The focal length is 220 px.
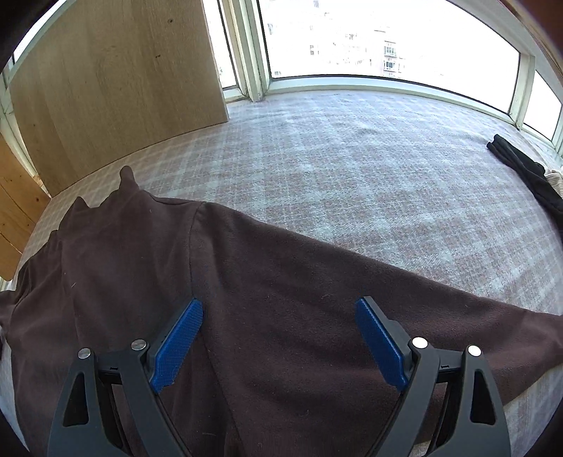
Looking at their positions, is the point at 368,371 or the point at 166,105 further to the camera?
the point at 166,105

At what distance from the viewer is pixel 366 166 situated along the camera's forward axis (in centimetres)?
20.4

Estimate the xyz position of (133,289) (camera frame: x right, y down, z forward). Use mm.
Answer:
(-115, 44, 141)

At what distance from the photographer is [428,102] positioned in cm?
32.6

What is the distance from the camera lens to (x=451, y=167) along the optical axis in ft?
0.633

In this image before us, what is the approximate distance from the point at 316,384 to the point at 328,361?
0.049 feet

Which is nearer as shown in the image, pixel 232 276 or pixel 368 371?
pixel 368 371

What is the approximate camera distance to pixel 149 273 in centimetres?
14.6

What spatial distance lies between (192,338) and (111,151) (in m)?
0.421

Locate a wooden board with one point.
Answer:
[115,84]

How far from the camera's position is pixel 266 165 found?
22.3 centimetres

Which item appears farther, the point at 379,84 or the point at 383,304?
the point at 379,84

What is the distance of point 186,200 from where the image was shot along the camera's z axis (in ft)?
0.629

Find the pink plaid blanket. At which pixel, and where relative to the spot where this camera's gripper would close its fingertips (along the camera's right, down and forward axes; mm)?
[352, 168], offset (76, -102, 73)

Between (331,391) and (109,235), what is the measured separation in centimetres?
23.9

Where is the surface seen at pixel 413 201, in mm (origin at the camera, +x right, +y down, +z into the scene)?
(125, -31, 169)

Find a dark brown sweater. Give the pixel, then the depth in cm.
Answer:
[246,317], 12.4 cm

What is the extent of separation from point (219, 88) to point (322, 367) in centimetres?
36.5

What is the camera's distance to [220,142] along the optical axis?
27.3cm

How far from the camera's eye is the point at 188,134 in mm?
314
